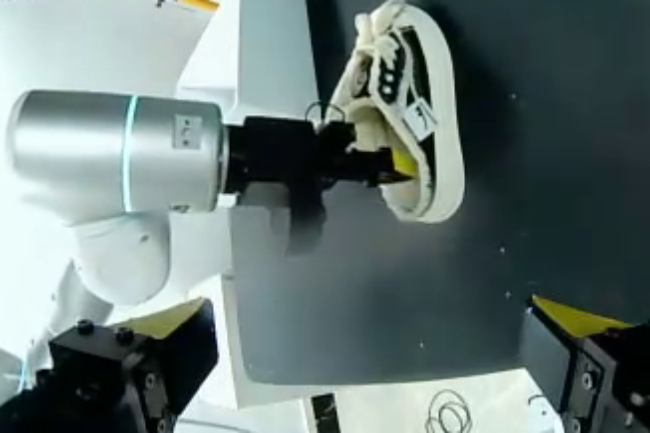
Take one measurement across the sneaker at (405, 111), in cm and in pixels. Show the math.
Real size ≈ 13.3 cm
Endpoints: (328, 120), (454, 106)
Size in pixels = √((454 − 328)² + (120 − 106)²) = 127 px
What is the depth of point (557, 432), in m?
0.830
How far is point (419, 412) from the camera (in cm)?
130.8
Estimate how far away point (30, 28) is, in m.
1.397
